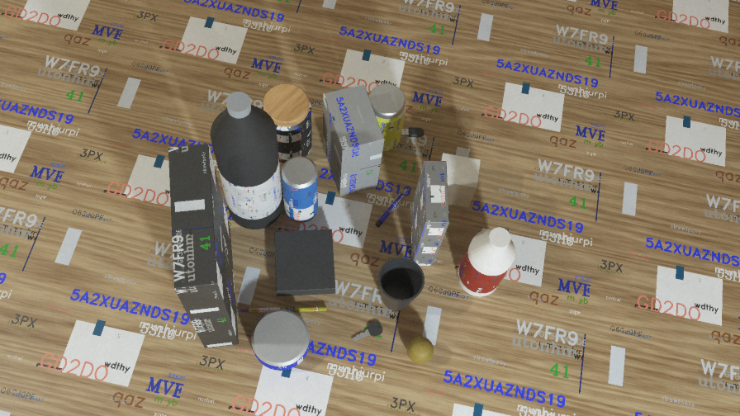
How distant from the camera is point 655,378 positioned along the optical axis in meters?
1.206

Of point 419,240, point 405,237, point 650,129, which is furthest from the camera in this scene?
point 650,129

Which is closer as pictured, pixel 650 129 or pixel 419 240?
pixel 419 240

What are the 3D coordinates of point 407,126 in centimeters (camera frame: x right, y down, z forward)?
(6.4, -13.9, 136.1)

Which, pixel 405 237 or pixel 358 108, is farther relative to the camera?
pixel 405 237

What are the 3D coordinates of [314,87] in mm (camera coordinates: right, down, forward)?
(-96, -209, 1382)

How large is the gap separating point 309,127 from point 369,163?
114mm

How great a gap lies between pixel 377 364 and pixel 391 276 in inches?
5.24

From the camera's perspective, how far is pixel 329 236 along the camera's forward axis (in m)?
1.243

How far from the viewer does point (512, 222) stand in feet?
4.261

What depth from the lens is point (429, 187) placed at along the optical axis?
3.681ft

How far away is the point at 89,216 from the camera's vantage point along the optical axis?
1.259m

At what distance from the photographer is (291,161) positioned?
1.170 meters

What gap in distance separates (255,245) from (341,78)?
34.1cm

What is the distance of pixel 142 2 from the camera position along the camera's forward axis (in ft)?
4.701

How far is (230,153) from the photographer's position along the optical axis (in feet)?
3.441

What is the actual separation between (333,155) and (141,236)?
325 millimetres

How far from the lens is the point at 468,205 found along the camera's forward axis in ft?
4.259

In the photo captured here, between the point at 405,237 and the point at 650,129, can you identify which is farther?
the point at 650,129

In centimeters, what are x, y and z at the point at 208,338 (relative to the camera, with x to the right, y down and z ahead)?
(-23.0, 18.5, 113.7)

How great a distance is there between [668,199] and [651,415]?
0.365 metres

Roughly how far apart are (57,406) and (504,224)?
0.728 m

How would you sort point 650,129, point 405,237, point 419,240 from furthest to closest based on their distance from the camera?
point 650,129, point 405,237, point 419,240
